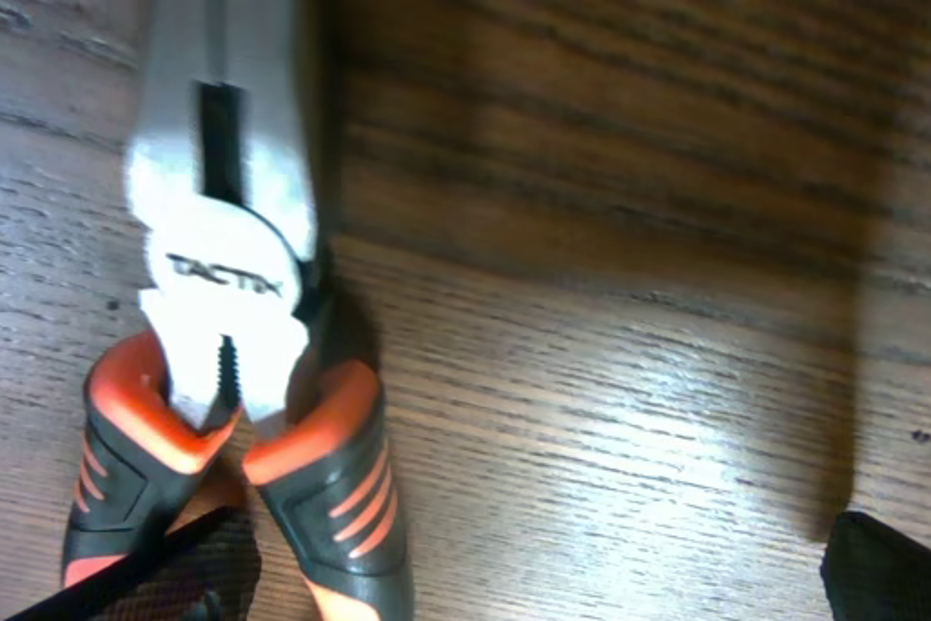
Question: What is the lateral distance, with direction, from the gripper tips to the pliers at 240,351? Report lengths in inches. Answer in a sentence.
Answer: Relative to the jaws, the side-to-side position of the pliers at 240,351 is 1.3 in left.

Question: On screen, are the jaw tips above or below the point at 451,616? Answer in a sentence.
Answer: The jaw tips appear above the point at 451,616 in the image.

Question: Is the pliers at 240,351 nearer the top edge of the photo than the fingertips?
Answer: Yes.

